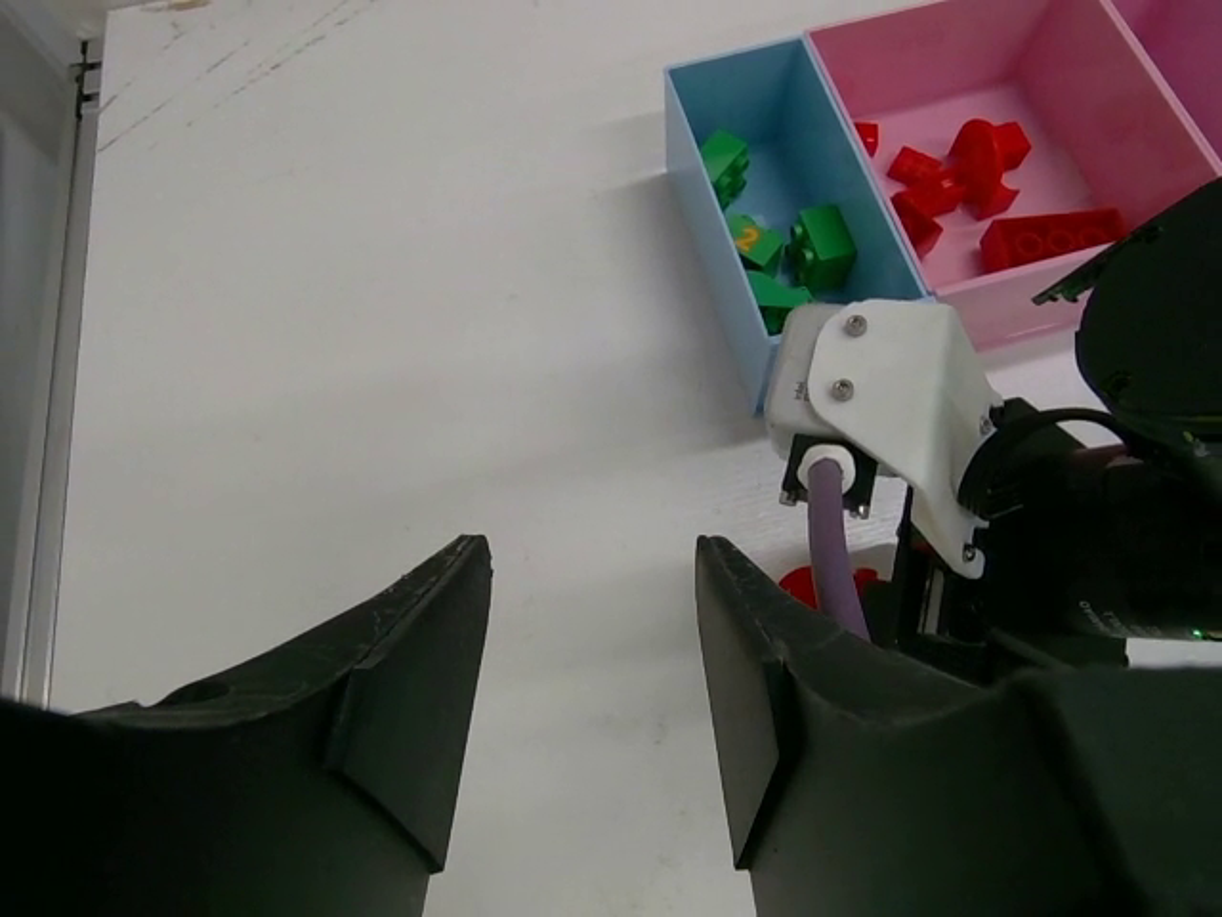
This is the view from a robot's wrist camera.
the green lego @ (821,253) measured length = 41mm
width of the green lego @ (821,253) in scene = 30mm
3D dist the narrower pink bin @ (1121,132) to the green lego @ (821,253) = 168mm
